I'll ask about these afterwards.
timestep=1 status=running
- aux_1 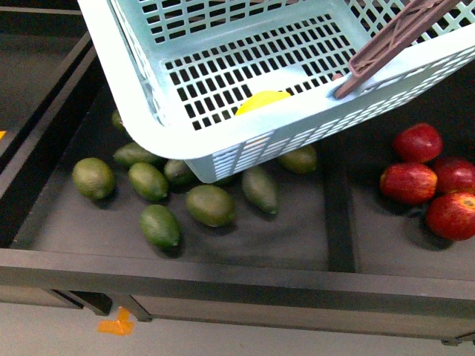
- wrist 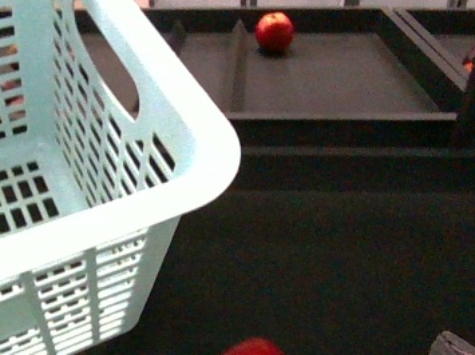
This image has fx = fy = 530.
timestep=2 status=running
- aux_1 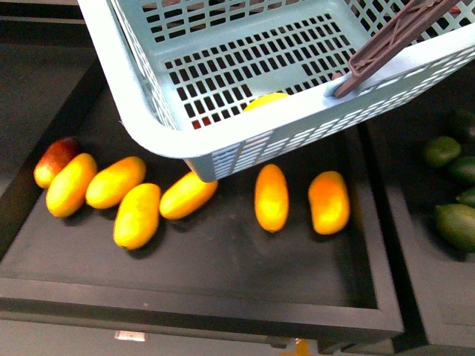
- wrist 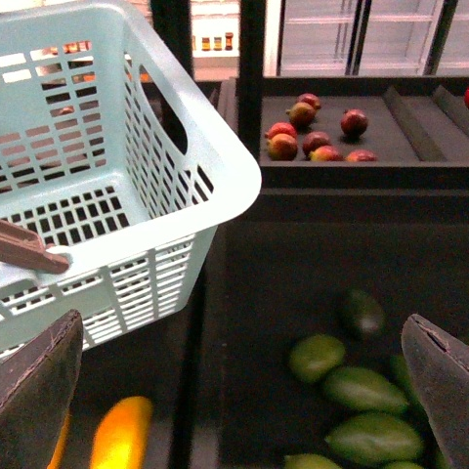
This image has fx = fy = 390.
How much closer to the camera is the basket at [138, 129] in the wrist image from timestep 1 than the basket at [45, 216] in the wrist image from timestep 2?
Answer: 145 mm
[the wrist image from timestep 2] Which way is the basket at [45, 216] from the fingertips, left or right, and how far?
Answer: 196 mm to the left
